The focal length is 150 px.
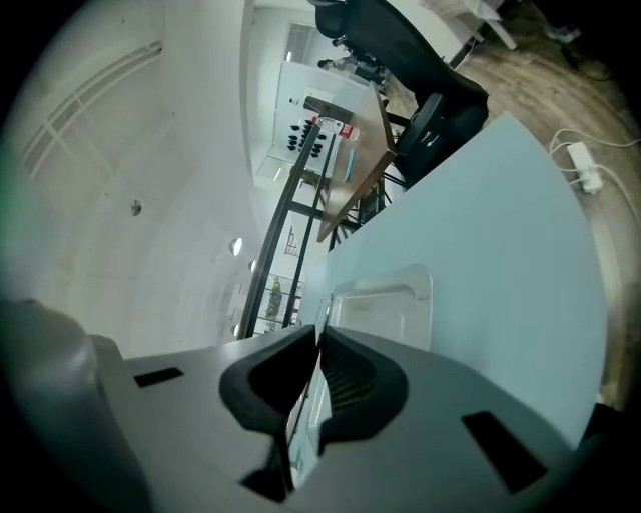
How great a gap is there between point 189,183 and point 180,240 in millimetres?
1254

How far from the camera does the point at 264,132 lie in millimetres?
3317

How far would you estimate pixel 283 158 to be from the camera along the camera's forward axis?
381.3 centimetres

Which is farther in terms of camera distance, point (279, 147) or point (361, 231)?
point (279, 147)

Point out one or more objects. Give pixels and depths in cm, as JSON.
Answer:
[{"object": "tray", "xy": [386, 307], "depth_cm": 16.4}]

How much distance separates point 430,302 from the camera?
0.110 meters

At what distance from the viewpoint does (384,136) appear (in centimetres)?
31.5

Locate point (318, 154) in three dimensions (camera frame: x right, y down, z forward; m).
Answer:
(-0.083, -2.863, 3.893)

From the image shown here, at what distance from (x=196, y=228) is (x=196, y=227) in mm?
25

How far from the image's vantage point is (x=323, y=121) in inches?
22.04

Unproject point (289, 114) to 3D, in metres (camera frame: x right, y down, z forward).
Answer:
(-0.788, -3.454, 2.914)

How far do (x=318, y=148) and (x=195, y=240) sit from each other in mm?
4060

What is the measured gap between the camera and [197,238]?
3189 millimetres

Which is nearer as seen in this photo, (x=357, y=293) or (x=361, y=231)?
(x=357, y=293)

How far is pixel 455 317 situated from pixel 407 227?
11.2 centimetres

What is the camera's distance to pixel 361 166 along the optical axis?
0.436m

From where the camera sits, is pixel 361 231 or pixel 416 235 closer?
pixel 416 235

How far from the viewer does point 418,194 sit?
15.7cm
